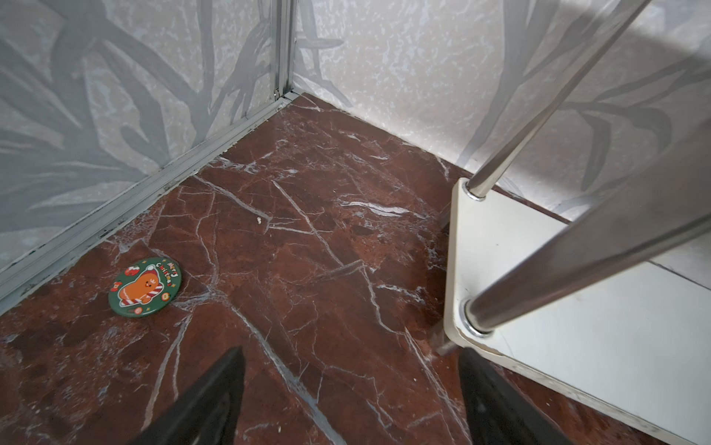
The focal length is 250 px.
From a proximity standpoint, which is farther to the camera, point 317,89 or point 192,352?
point 317,89

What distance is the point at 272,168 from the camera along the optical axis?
33.6 cm

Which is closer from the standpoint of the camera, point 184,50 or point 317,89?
point 184,50

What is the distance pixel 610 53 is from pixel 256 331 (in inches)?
21.32

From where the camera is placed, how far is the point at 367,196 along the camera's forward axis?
0.352 m

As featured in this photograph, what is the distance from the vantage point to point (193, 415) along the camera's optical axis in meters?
0.067

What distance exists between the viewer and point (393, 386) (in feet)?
0.714

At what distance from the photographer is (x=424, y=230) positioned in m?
0.343

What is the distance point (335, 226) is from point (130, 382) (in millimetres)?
213

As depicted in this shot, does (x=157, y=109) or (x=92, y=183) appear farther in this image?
(x=157, y=109)

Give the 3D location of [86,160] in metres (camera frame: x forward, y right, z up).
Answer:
(0.263, -0.283, 0.060)

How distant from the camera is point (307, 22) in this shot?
0.440 meters

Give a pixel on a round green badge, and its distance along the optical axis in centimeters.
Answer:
(145,286), 20.6 centimeters

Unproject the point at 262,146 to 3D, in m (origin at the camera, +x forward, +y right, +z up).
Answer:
(0.357, -0.131, 0.100)

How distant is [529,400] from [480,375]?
24.0 cm

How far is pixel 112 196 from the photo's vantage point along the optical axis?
11.84 inches

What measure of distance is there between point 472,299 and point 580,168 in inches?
15.94

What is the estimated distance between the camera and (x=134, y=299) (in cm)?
19.9
